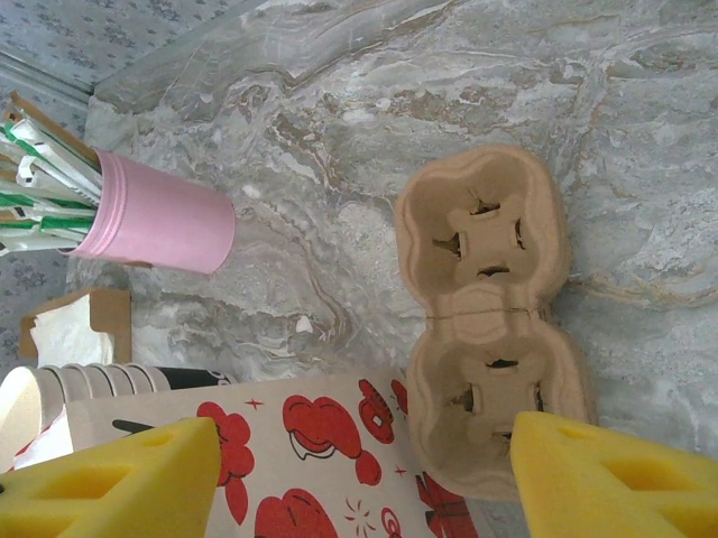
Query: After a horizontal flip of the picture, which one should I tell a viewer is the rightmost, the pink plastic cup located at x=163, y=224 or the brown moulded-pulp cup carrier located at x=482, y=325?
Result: The pink plastic cup
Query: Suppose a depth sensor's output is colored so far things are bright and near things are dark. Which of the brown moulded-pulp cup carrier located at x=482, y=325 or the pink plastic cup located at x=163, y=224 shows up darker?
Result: The brown moulded-pulp cup carrier
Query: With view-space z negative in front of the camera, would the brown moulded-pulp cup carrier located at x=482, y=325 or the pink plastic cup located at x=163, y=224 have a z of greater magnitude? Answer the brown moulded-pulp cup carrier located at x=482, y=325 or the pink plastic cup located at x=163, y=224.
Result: The pink plastic cup
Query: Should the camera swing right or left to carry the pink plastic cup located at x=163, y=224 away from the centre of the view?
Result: Right
